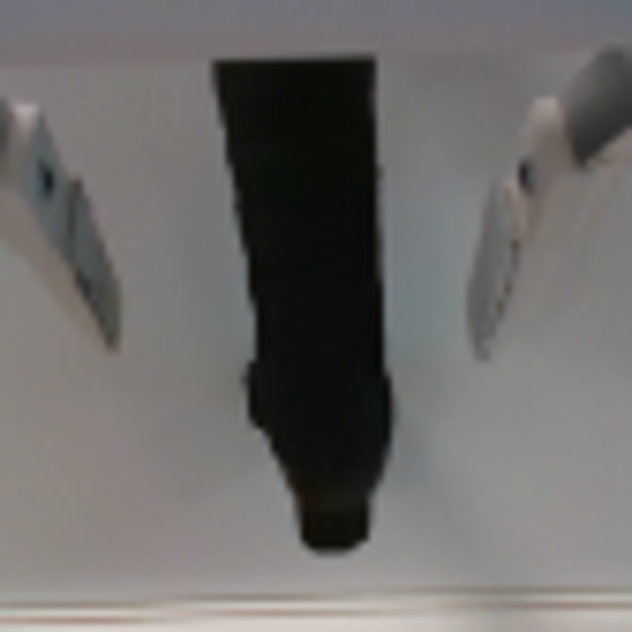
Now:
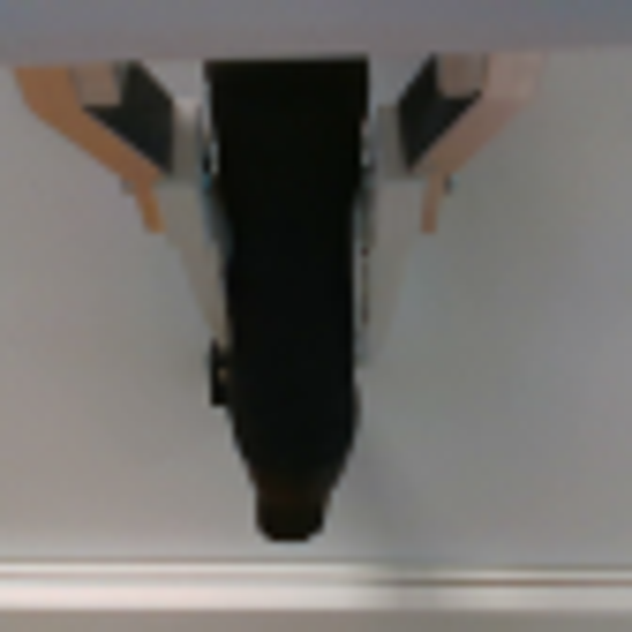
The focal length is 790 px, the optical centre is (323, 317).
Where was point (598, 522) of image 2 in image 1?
[230, 543]
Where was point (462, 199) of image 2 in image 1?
out of view
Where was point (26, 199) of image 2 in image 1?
out of view
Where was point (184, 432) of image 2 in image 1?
out of view
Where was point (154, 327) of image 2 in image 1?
out of view
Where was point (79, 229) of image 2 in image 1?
out of view
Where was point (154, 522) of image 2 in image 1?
out of view
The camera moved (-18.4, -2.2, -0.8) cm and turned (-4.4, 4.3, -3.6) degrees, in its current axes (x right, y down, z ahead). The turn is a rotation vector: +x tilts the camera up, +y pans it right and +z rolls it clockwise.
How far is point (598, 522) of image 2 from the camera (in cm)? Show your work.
In image 1: (230, 543)
Lens distortion: small
Without the rotation = (230, 543) rotated by (4.4, -4.3, 3.6) degrees = (159, 473)
Shift in x = 159 − 598 = -439 px
Pixels from centre = 159 − 323 = -164 px
Depth = (focal length × move right − pixels from centre × move ahead) ÷ shift = (790 × (-18.4) − (-164) × (-0.8)) ÷ (-439) = (-14536 − 131.2) ÷ (-439) = -14667.2 ÷ (-439) = 33.4 cm
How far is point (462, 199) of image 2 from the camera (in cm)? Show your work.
In image 1: out of view, so can't triangulate
Estimated depth ≈ 27.8 cm
